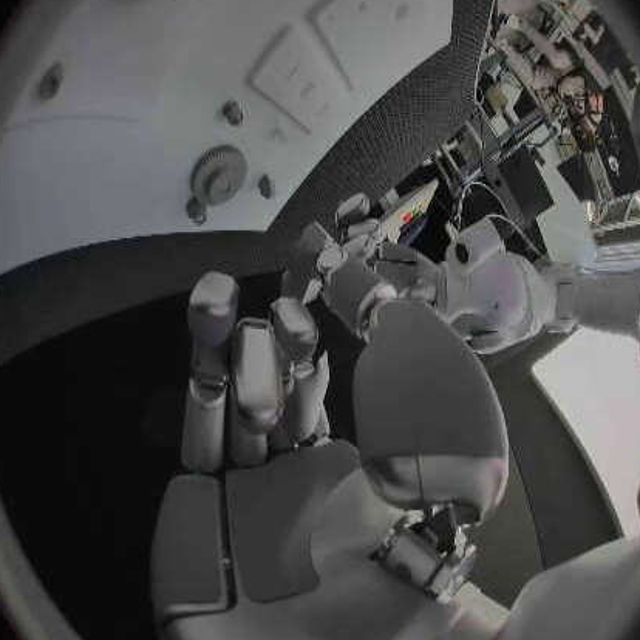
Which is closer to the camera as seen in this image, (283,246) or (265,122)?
(265,122)

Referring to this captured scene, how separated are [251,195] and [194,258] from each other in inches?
4.78

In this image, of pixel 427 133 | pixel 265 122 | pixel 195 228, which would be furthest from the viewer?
pixel 427 133

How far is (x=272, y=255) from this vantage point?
1.580 ft

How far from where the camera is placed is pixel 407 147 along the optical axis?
386mm

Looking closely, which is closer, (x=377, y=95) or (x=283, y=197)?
(x=377, y=95)

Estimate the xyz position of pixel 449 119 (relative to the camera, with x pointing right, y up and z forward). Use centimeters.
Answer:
(29.5, 37.8, 34.1)

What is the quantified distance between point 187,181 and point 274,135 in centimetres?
9.9

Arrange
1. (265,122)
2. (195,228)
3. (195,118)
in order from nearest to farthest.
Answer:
(195,118), (265,122), (195,228)

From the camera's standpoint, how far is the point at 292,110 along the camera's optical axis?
0.17 m

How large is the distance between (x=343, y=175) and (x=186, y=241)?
29.0 centimetres

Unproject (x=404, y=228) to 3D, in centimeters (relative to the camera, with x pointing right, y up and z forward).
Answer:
(69.6, 61.9, 157.8)

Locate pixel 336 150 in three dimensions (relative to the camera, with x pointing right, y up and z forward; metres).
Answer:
(0.023, 0.212, 0.284)

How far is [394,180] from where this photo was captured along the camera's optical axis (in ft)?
1.69

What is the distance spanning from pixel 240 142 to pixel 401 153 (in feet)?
1.26

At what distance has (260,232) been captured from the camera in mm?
359

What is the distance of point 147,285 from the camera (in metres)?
0.24

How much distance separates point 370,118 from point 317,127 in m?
0.10

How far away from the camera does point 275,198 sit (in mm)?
296

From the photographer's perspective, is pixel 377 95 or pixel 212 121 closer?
pixel 212 121

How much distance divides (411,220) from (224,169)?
168.3cm

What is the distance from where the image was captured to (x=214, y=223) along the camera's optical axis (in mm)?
248

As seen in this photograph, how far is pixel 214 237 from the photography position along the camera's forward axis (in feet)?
0.91
